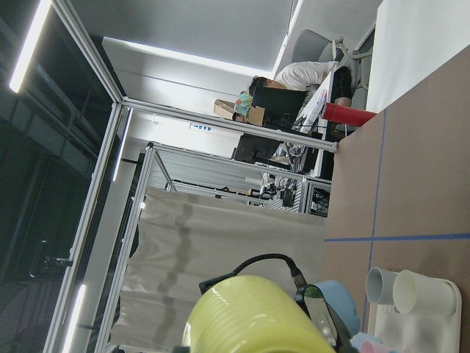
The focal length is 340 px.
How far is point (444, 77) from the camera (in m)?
0.766
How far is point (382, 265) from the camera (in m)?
0.860
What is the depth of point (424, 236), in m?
0.718
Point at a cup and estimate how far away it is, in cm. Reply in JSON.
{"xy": [418, 293], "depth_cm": 60.2}
